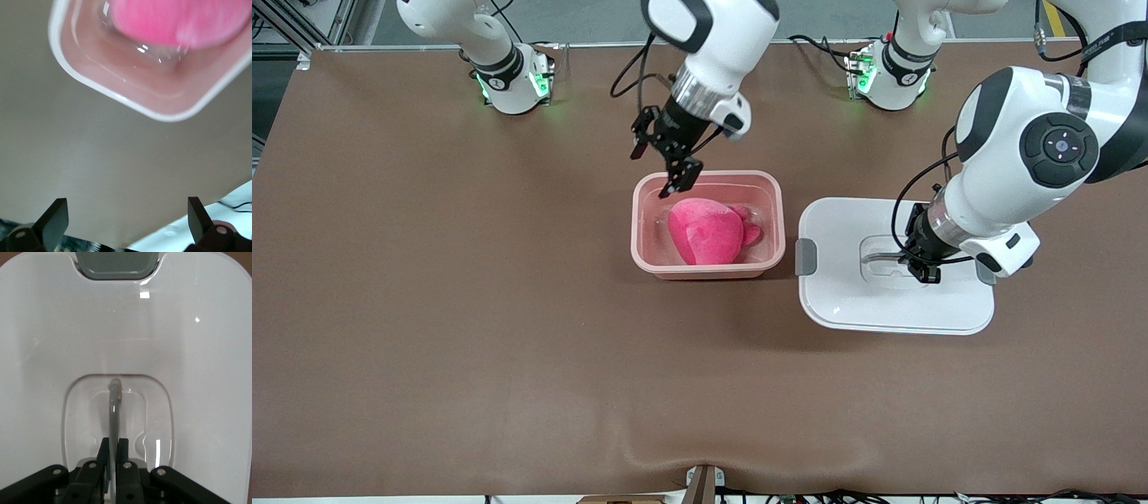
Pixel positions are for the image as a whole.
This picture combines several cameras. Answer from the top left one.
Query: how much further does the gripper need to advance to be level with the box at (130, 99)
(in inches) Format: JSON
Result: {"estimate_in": 6}
